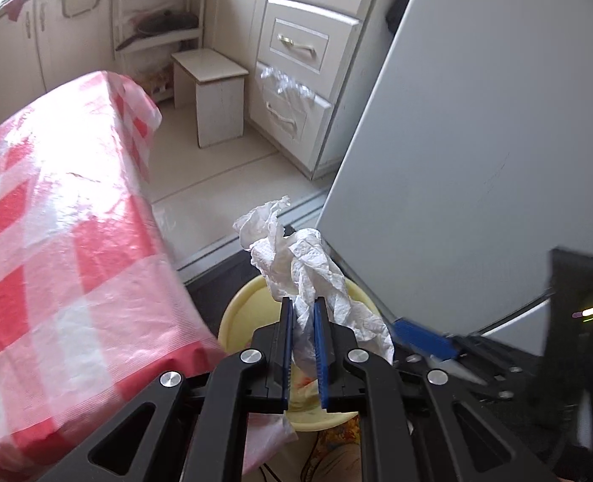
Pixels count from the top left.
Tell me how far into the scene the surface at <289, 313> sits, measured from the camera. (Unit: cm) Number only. 10.5
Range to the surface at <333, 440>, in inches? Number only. 14.5
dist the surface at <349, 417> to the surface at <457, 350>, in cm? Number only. 18.7
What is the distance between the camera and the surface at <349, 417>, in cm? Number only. 26.1
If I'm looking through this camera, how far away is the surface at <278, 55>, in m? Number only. 0.589
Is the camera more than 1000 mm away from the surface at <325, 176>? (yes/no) no
